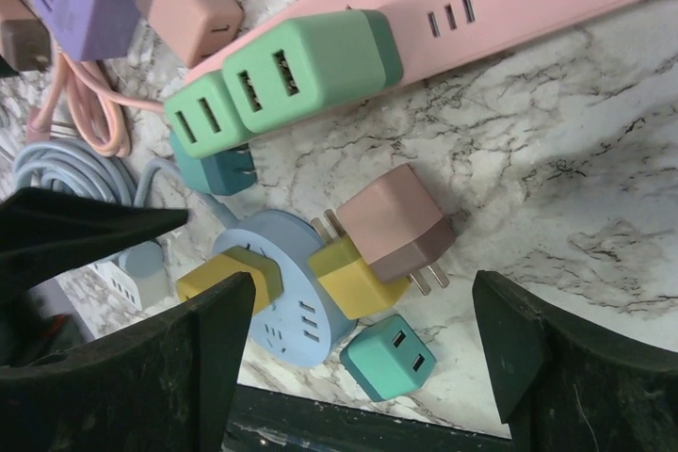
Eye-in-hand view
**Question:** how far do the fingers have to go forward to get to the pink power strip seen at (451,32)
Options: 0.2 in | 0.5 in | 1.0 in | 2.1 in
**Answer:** 2.1 in

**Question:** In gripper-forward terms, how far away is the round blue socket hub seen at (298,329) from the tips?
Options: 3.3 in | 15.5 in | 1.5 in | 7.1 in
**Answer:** 1.5 in

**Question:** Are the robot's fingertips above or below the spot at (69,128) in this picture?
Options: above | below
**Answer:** below

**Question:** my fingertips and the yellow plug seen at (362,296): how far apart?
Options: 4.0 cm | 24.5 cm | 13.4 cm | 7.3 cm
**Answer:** 7.3 cm

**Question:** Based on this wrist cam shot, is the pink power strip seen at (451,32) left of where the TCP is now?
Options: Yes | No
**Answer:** No

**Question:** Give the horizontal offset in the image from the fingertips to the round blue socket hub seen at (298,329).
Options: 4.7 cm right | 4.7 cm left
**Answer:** 4.7 cm left

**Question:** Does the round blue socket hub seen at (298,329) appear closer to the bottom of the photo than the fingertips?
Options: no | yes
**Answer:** yes

